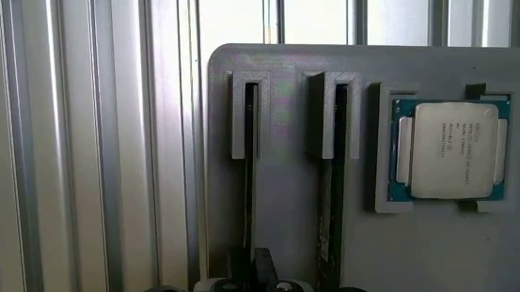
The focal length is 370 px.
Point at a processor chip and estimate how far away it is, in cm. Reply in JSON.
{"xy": [454, 151], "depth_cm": 15.8}
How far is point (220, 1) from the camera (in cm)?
17.0
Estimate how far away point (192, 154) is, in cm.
17.6
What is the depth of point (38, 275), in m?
0.18
